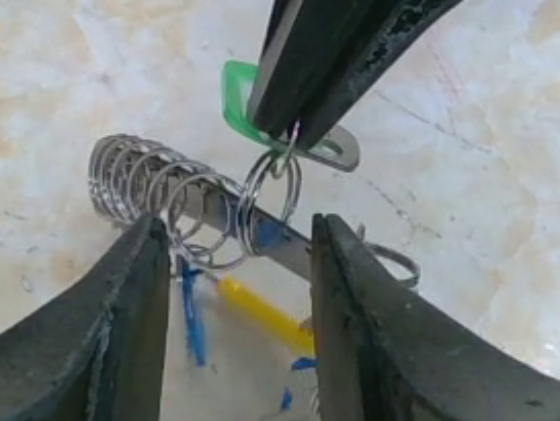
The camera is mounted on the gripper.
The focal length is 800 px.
* **farther object (pixel (300, 3) | pixel (423, 385)):** pixel (300, 3)
* **depth to pixel (366, 105) (metres):** 0.31
* **pixel (48, 132) camera depth (metres):** 0.30
